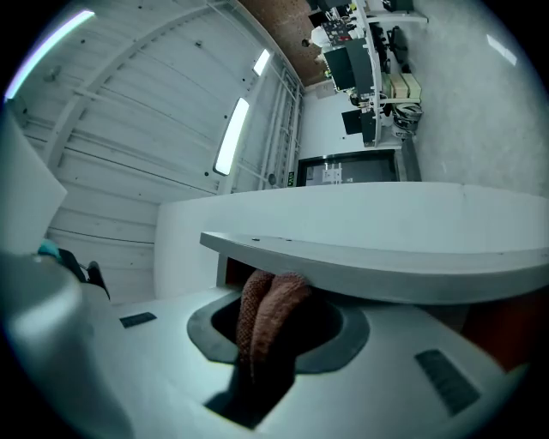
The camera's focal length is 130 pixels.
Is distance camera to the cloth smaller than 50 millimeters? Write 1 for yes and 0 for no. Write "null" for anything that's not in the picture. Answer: 0
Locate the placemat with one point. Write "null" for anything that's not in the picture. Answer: null
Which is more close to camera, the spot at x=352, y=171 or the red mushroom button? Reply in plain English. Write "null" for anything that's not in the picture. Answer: null
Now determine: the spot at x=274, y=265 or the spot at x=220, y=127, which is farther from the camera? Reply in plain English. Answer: Looks like the spot at x=220, y=127.
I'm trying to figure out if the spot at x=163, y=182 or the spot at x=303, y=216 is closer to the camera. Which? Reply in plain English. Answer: The spot at x=303, y=216, I think.
